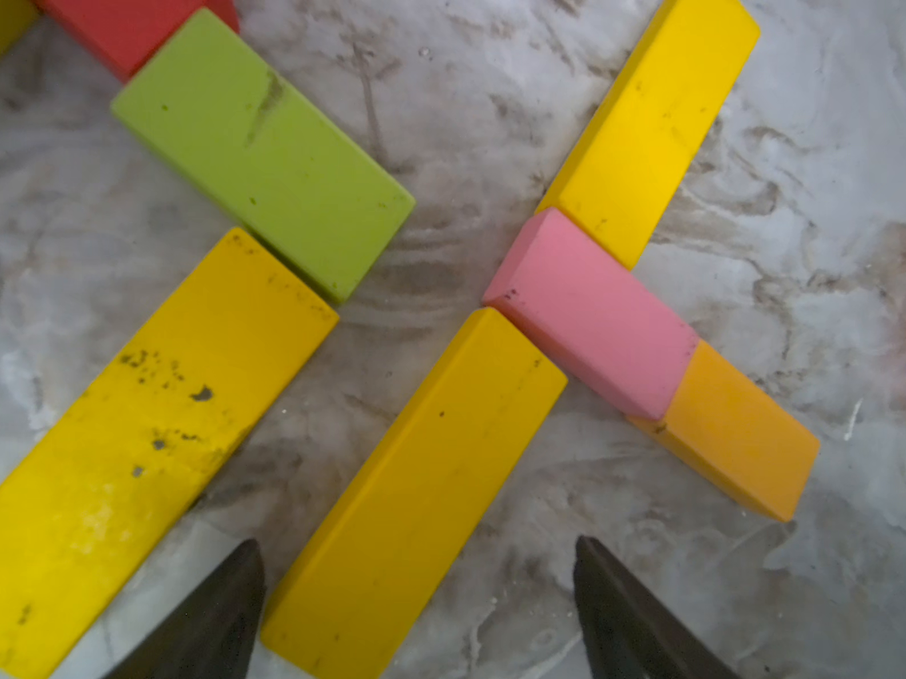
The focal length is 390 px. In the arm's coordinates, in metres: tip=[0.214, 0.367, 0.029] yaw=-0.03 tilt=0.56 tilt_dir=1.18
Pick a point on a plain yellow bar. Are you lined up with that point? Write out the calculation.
Plain yellow bar: pixel (414, 494)
Going straight down, the gripper lands at: (423, 560)
Offset right in the picture ≈ -0.002 m
Offset up in the picture ≈ 0.016 m
Picture right, in the arm's axes = (cos(yaw), sin(yaw)) = (cos(-0.03), sin(-0.03)) = (1.000, -0.030)
Picture up, in the arm's axes = (-sin(yaw), cos(yaw)) = (0.030, 1.000)
Move = offset right × picture right + offset up × picture up = -0.002 × (1.000, -0.030) + 0.016 × (0.030, 1.000) = (-0.002, 0.016) m
Goal = tip + move = (0.214, 0.367) + (-0.002, 0.016) = (0.212, 0.383) m
Length of the move = √((-0.002)² + 0.016²) = 0.016 m
Lined up (within 0.02 m)? 0.016 < 0.02, so yes
